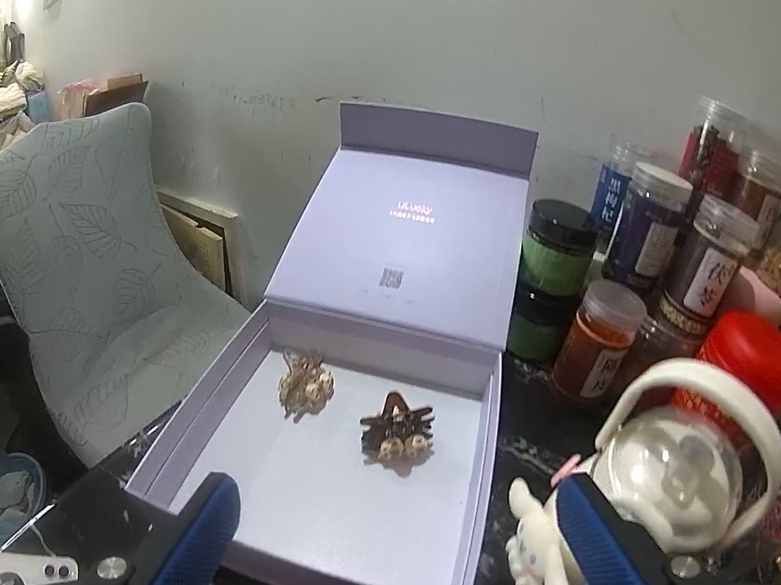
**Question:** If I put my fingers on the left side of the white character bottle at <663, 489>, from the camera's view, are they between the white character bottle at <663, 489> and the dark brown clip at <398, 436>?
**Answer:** Yes

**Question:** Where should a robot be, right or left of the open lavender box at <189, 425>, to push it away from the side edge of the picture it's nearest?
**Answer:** Left

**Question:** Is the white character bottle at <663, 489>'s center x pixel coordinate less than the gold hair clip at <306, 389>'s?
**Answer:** No

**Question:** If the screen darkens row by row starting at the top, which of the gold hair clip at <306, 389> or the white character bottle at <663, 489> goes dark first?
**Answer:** The gold hair clip

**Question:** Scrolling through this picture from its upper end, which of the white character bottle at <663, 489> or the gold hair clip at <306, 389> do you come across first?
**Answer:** The gold hair clip

